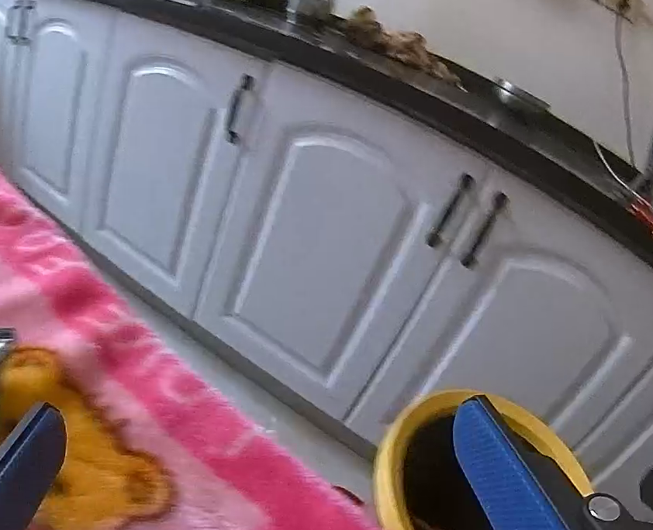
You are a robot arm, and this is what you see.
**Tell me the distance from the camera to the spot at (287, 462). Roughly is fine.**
Approximately 29 centimeters

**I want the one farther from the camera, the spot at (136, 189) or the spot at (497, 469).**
The spot at (136, 189)

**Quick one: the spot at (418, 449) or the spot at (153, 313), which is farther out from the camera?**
The spot at (153, 313)

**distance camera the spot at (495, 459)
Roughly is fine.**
Approximately 10 centimeters

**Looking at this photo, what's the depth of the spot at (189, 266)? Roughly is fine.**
Approximately 99 centimeters

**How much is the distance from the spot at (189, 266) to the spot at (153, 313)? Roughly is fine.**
Approximately 23 centimeters

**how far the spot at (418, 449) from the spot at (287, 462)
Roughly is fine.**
Approximately 25 centimeters

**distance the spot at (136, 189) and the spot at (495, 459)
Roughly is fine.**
Approximately 102 centimeters

